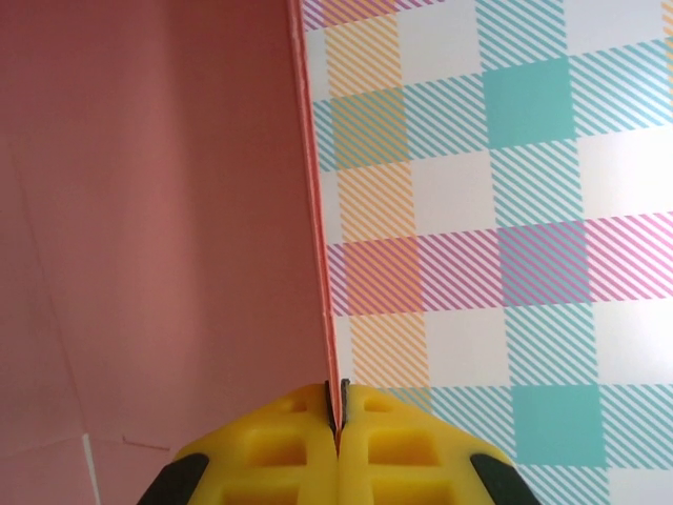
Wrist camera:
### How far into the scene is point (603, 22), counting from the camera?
43.1 centimetres

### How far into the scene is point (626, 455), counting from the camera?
43.1 centimetres

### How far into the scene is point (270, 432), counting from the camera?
7.0 centimetres

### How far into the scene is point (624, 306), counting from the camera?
42.9 centimetres

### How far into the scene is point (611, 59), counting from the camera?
42.9 centimetres

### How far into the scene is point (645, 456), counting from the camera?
42.7 centimetres

